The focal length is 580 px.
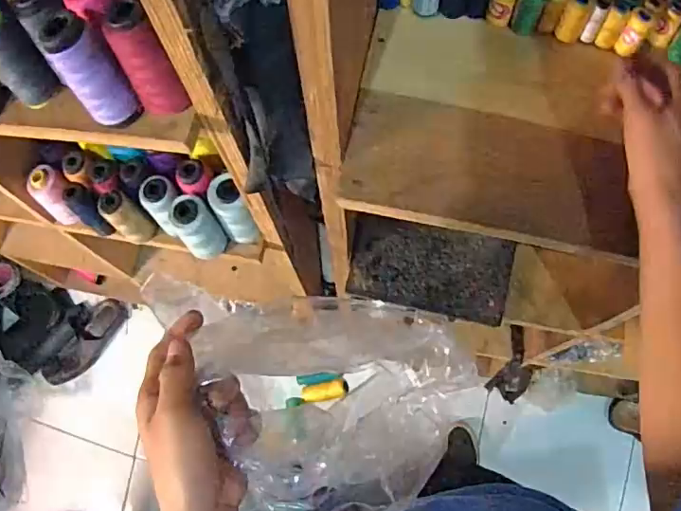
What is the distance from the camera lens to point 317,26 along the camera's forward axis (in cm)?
30.7

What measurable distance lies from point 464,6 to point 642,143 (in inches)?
8.14

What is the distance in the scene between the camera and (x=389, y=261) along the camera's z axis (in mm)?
737

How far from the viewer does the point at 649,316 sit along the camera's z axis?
38.0cm

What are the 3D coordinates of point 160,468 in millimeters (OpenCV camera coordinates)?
(-110, 129, 325)

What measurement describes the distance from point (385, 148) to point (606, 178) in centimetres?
19.0

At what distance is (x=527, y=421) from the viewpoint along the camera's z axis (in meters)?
1.27

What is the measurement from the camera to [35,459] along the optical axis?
135.1 cm

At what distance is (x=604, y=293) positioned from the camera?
707mm

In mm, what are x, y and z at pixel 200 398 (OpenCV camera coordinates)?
(-87, 89, 350)

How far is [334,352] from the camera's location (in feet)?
1.49

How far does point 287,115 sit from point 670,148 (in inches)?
11.43

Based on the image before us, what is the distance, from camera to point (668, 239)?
1.234 feet

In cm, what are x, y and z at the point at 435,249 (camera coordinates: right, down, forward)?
(12.0, -0.7, 73.5)

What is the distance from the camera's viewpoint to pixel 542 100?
477mm
